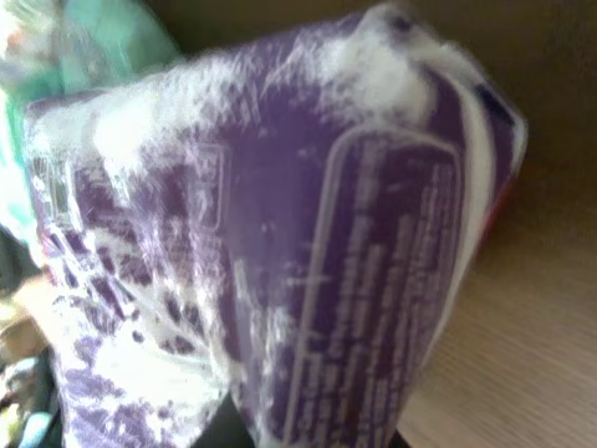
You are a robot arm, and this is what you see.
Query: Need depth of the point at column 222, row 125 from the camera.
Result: Looks like 3 inches.
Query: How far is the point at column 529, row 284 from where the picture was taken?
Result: Approximately 4 inches.
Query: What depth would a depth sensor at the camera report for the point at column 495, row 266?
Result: Somewhere near 4 inches.
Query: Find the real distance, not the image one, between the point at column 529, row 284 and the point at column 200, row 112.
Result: Looks like 3 inches.
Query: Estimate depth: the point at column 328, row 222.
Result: The point at column 328, row 222 sits about 2 inches away.
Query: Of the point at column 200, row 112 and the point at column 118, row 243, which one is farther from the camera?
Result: The farther one is the point at column 118, row 243.
